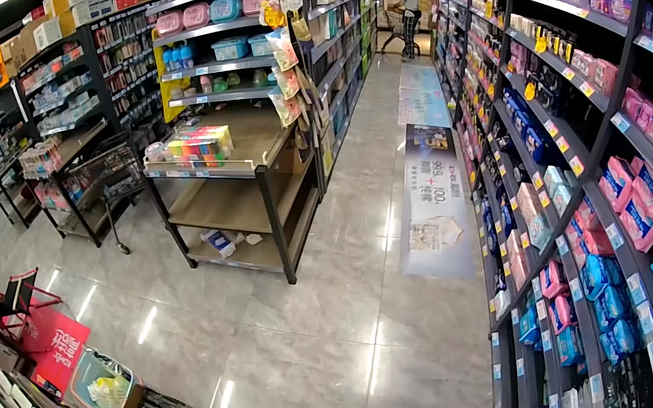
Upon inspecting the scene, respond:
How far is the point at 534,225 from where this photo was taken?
1161mm

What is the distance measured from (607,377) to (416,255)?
153.9 centimetres

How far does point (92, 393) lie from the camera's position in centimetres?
96.7

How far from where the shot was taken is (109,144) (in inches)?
89.88

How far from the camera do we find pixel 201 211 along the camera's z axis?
1781mm

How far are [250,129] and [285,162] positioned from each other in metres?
0.282

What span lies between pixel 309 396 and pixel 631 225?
1545 mm

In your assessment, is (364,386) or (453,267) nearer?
(364,386)

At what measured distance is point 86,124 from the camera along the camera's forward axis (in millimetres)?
2192

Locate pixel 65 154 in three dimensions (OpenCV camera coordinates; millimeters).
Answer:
(-2131, -448, 1904)

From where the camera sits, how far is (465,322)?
1.617 metres

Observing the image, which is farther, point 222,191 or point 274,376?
point 222,191

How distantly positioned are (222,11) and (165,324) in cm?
187.4

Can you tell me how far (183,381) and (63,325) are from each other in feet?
4.524

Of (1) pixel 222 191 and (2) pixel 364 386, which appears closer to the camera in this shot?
(2) pixel 364 386

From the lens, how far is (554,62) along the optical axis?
3.117 feet

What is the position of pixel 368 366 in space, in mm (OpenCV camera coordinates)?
(221, 892, 1567)

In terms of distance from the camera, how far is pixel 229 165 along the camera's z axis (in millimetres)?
1400

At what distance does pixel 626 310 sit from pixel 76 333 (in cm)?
306.7

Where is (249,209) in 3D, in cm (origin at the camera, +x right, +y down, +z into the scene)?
(-41.4, 2.5, 167.0)

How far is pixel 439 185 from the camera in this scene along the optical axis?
97.24 inches
